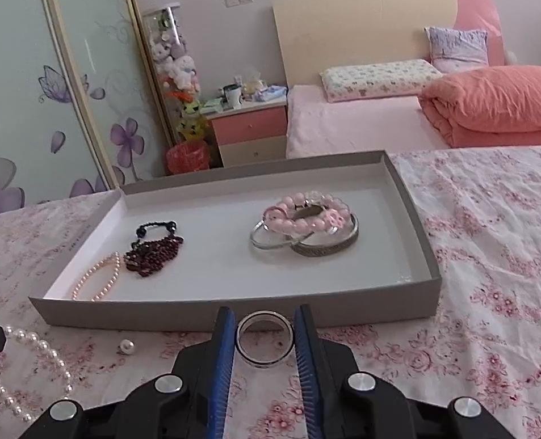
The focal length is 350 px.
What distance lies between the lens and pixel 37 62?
1.130m

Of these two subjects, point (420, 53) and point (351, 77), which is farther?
point (420, 53)

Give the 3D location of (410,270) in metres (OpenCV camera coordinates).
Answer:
(0.104, 0.038, 0.245)

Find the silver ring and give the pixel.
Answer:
(265,339)

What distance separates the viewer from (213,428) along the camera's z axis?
0.067 m

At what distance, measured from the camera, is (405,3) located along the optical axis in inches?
68.06

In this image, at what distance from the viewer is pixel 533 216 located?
0.264 m

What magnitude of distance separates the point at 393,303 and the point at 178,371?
0.502 feet

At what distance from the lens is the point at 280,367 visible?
201mm

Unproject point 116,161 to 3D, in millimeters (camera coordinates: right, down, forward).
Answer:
(-807, -309, 1697)

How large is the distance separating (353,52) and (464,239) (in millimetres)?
1981

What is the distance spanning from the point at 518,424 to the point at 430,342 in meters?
0.080

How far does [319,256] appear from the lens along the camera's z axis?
281mm

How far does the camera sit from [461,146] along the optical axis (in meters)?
1.050

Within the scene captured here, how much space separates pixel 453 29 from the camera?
1733mm

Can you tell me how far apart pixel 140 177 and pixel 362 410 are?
204.7cm

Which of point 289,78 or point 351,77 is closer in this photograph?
point 351,77
